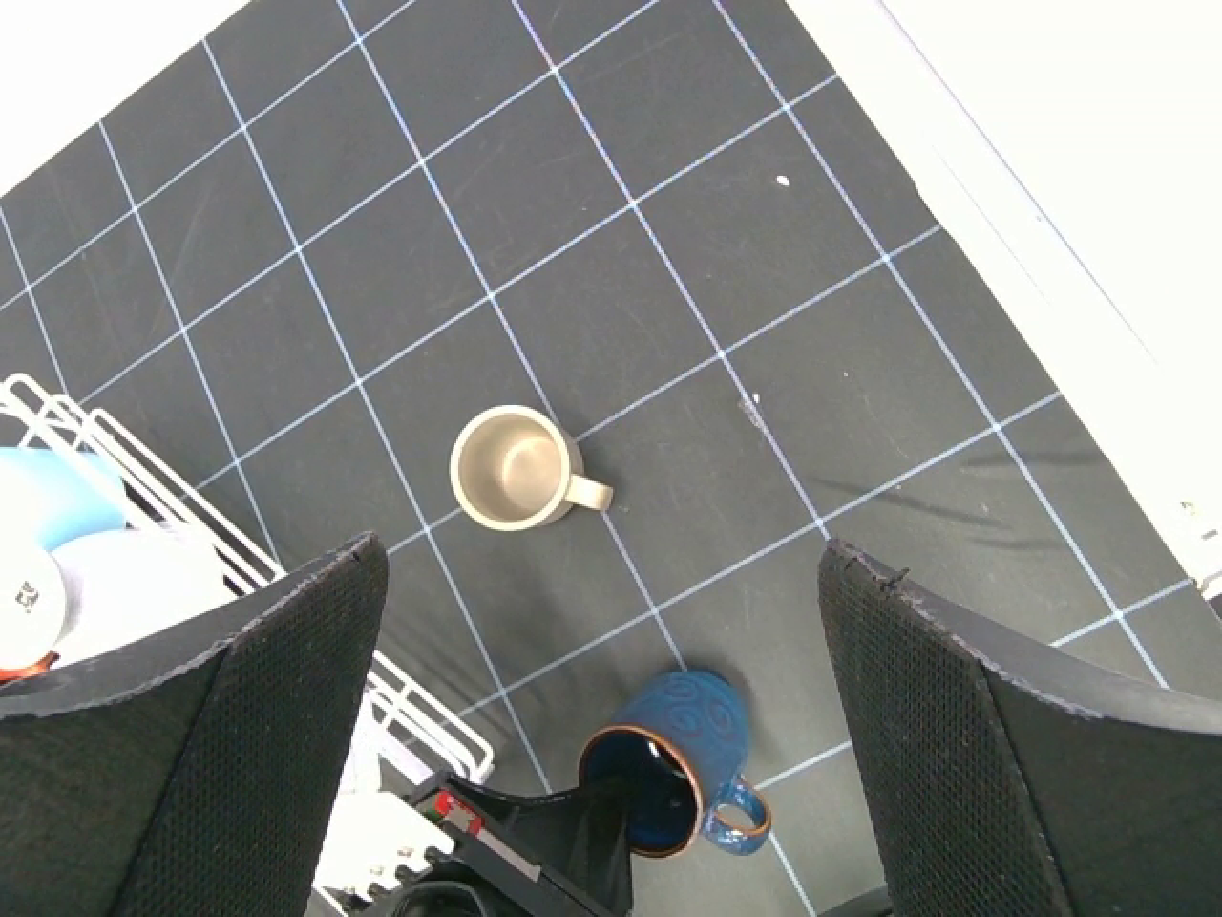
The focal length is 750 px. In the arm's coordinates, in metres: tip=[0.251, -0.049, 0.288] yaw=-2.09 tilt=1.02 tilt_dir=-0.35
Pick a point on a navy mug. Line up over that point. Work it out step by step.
Navy mug: at (686, 751)
Where the gripper would land: (743, 551)
Offset right in the image ≈ -0.019 m
Offset up in the image ≈ -0.088 m
Image right, in the arm's axes = (cos(yaw), sin(yaw)) = (cos(-2.09), sin(-2.09)) = (-0.496, -0.868)
Image up, in the arm's axes = (-sin(yaw), cos(yaw)) = (0.868, -0.496)
Move = offset right × image right + offset up × image up = -0.019 × (-0.496, -0.868) + (-0.088) × (0.868, -0.496) = (-0.067, 0.060) m
Goal = tip + move = (0.251, -0.049) + (-0.067, 0.060) = (0.184, 0.011) m
Length of the move = √((-0.067)² + 0.060²) = 0.090 m
Lined up before moving (within 0.02 m)? 0.090 ≥ 0.02, so no
